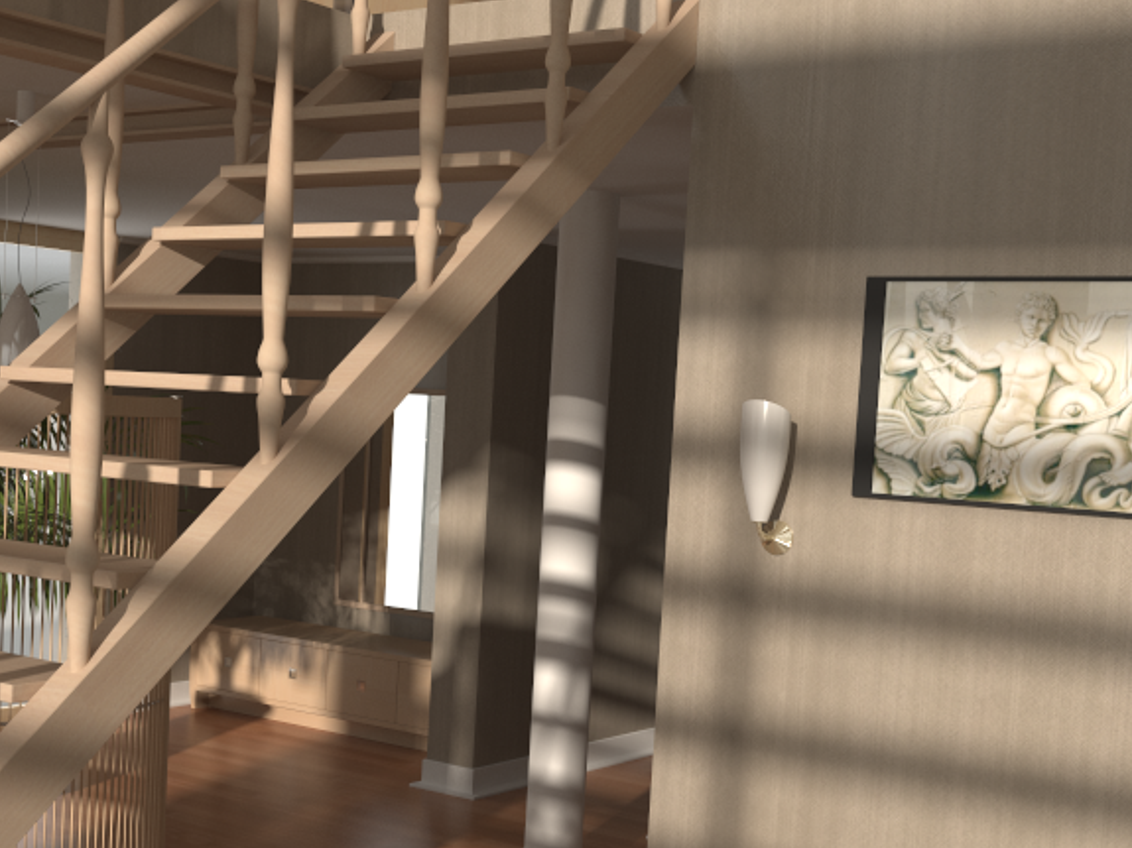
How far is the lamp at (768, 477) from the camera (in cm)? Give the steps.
Endpoints: (767, 400), (766, 551)
Real size ≈ 34.5 cm
Size in pixels = √((767 - 766)² + (551 - 400)²) = 151 px
Focal length ≈ 1750 px
Depth = focal length · real size / size in pixels = 1750 · 34.5 / 151 = 399.8 cm
